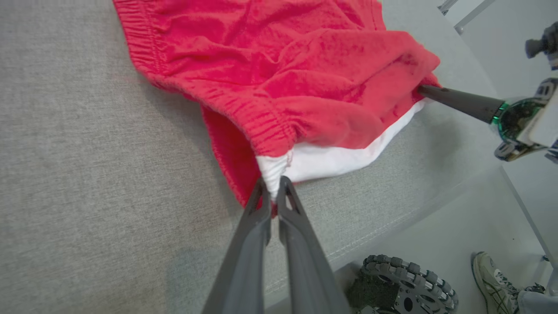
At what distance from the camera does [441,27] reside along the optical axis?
0.439m

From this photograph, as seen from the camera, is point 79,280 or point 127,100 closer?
point 79,280

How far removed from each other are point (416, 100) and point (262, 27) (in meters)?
0.197

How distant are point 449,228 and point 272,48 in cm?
93.8

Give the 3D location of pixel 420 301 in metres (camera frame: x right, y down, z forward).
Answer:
(0.268, 0.285, 0.392)

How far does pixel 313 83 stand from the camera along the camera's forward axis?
0.159 metres

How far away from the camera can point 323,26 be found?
0.212 m

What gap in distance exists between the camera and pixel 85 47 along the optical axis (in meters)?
0.138

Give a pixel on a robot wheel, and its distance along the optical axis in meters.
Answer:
(405, 284), 0.417 meters

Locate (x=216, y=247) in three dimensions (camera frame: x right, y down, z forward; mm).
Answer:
(-39, 61, 136)

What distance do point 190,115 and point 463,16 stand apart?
1.320 m

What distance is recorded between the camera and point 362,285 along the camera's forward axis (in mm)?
466

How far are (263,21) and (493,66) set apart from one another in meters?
1.165

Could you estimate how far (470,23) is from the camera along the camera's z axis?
0.908 meters

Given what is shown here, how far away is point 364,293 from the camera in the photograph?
0.439m

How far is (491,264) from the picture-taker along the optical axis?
28.84 inches

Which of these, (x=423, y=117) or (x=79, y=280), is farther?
(x=423, y=117)

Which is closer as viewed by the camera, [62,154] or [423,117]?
[62,154]
